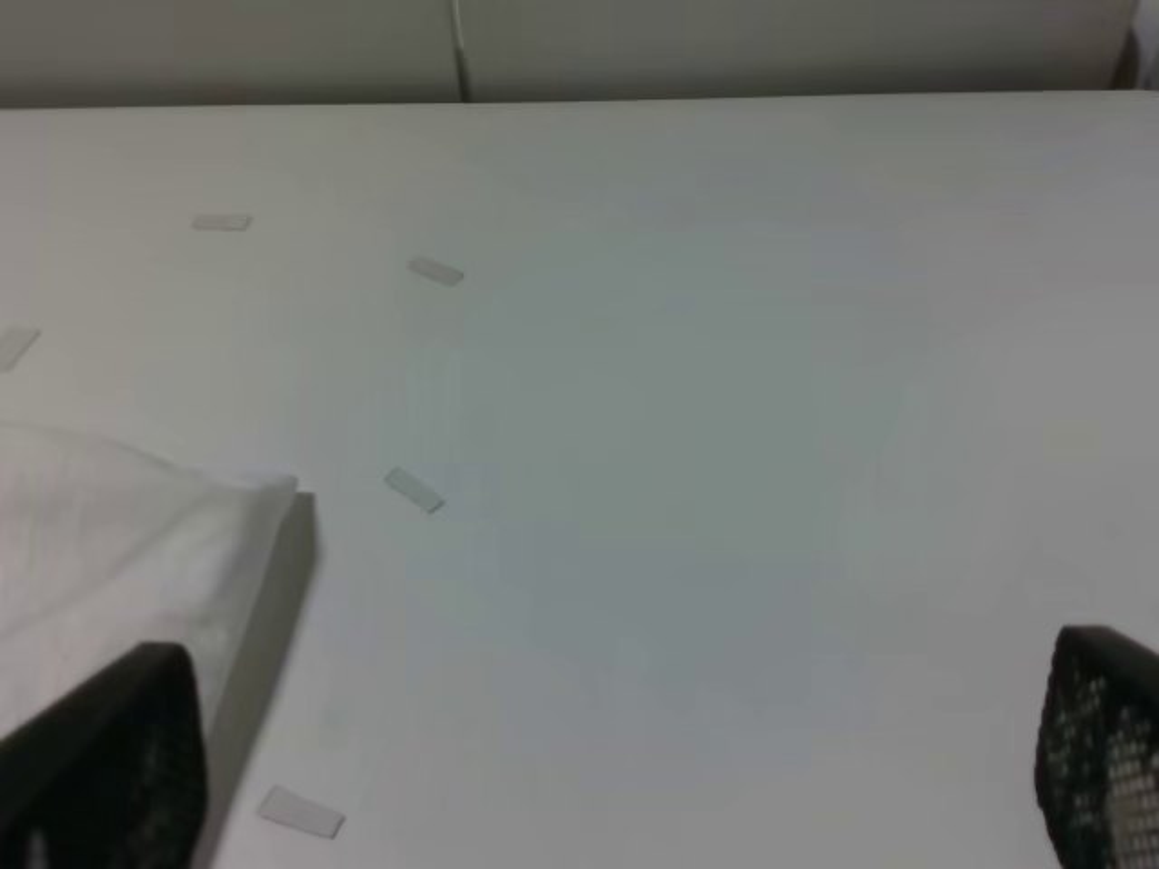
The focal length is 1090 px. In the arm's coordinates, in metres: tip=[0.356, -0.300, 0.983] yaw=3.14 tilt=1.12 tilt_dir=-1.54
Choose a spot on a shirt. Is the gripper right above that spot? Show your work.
Shirt: at (111, 525)
Going straight down, the gripper lands: below the image
Offset right in the image ≈ -0.191 m
Offset up in the image ≈ 0.194 m
Image right, in the arm's axes = (cos(yaw), sin(yaw)) = (cos(3.14), sin(3.14)) = (-1.000, 0.002)
Image up, in the arm's axes = (-sin(yaw), cos(yaw)) = (-0.002, -1.000)
Move = offset right × image right + offset up × image up = -0.191 × (-1.000, 0.002) + 0.194 × (-0.002, -1.000) = (0.191, -0.194) m
Goal = tip + move = (0.356, -0.300) + (0.191, -0.194) = (0.547, -0.494) m
Length of the move = √(0.191² + (-0.194)²) = 0.272 m
Lined up (within 0.02 m)? 0.272 ≥ 0.02, so no
